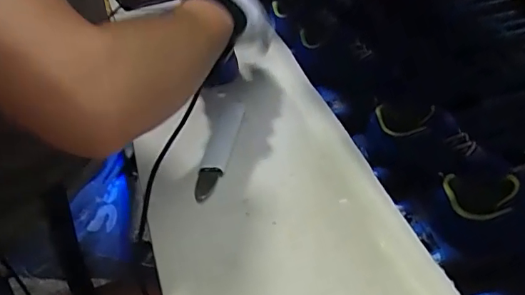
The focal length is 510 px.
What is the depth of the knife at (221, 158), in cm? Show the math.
Edges: (234, 101), (199, 202)
Physical size across the view ≈ 11.9 cm
Apparent size = √((234 − 199)² + (202 − 101)²) = 107 px
Depth = focal length × physical size / apparent size = 510 × 11.9 / 107 = 56.7 cm
